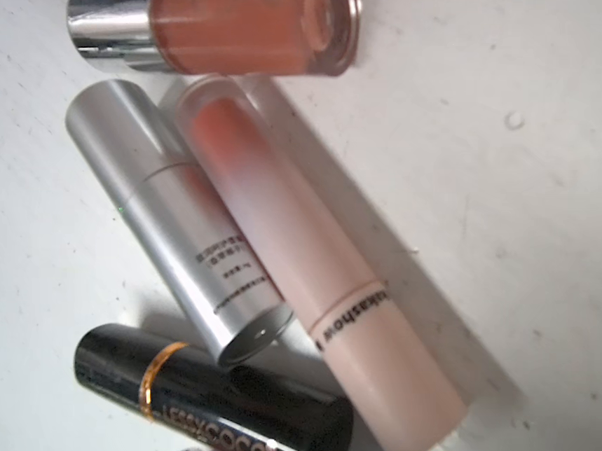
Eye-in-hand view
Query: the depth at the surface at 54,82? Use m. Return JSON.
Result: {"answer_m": 0.172}
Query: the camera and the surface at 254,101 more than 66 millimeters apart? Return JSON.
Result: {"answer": true}
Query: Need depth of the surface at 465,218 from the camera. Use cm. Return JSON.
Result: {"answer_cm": 9.4}
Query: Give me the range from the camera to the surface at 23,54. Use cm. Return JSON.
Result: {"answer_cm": 18.1}
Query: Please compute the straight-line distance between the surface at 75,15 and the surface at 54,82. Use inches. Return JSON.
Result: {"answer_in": 1.7}
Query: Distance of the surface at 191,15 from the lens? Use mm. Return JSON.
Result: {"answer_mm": 113}
